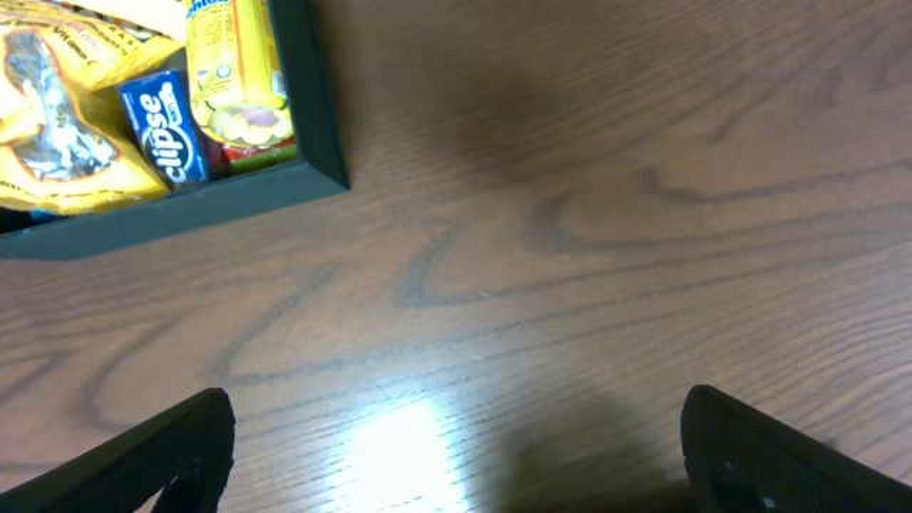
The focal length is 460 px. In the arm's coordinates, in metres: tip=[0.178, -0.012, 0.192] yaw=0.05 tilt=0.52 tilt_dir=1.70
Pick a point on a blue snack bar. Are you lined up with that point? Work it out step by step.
Blue snack bar: at (178, 150)
Where the gripper would land: (468, 335)
Gap right in the picture: about -0.165 m
Gap up in the picture: about 0.107 m
Picture right, in the arm's axes = (cos(yaw), sin(yaw)) = (cos(0.05), sin(0.05)) = (0.999, 0.050)
Picture up, in the arm's axes = (-sin(yaw), cos(yaw)) = (-0.050, 0.999)
Move = gap right * picture right + gap up * picture up = -0.165 * (0.999, 0.050) + 0.107 * (-0.050, 0.999) = (-0.170, 0.099) m
Target = tip + move = (0.178, -0.012) + (-0.170, 0.099) = (0.008, 0.087) m
Length of the move = sqrt((-0.170)^2 + 0.099^2) = 0.197 m
Lined up (within 0.02 m)? 0.197 >= 0.02, so no
